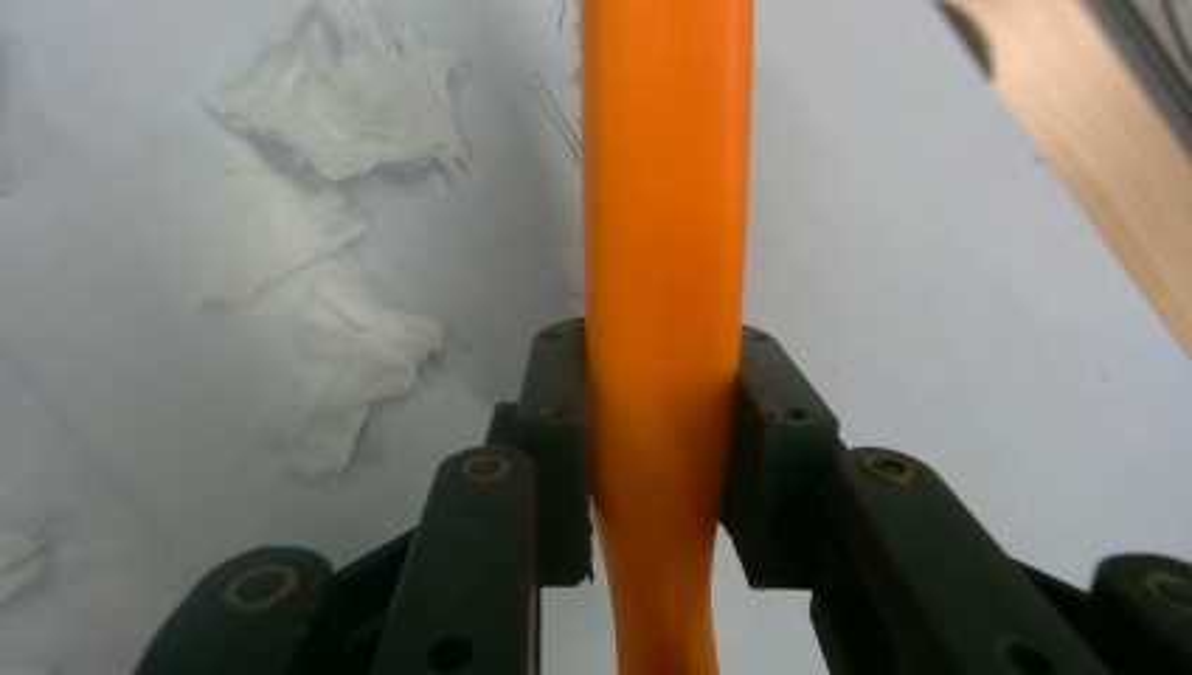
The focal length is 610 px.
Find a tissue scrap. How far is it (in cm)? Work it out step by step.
Pixel: (341, 94)
Edges: (276, 50), (459, 160)
Apparent size = √((459 - 276)² + (160 - 50)²) = 214 px
Physical size ≈ 5.5 cm
Depth = focal length · physical size / apparent size = 610 · 5.5 / 214 = 15.7 cm
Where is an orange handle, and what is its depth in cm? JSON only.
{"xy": [667, 49], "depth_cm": 7.5}
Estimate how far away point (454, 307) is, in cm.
16.5
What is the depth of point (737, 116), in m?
0.078
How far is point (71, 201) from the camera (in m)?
0.145
